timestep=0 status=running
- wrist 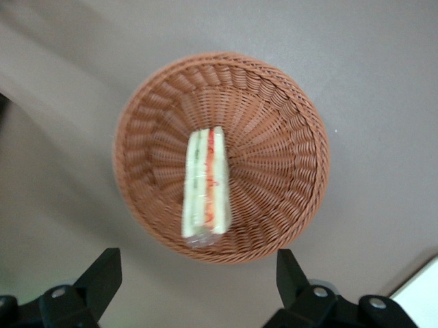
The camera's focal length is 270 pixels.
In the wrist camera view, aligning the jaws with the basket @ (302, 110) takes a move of eleven centimetres to the right and nine centimetres up.
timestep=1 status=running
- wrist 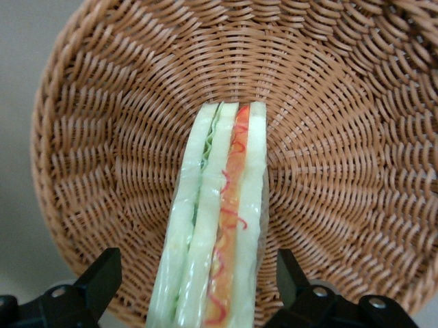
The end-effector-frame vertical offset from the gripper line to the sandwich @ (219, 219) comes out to three centimetres up.
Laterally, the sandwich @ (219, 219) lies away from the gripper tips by one centimetre to the right.
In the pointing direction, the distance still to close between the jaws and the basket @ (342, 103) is five centimetres.
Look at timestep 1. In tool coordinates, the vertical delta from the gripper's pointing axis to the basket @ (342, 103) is nine centimetres up.
